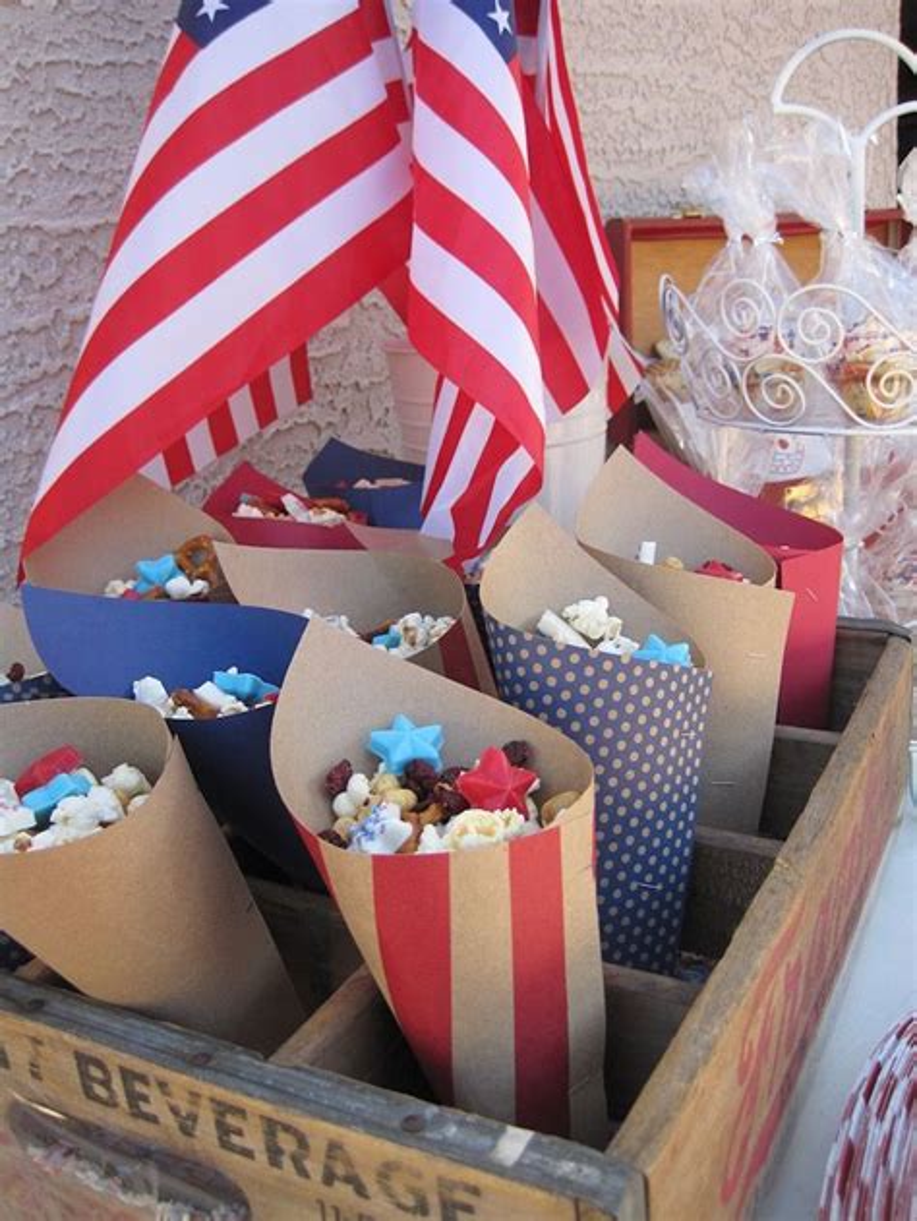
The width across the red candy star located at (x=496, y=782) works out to 0.021 meters.
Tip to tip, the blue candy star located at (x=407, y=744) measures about 0.022 meters.
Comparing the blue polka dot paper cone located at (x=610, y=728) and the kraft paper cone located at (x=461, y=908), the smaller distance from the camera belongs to the kraft paper cone.
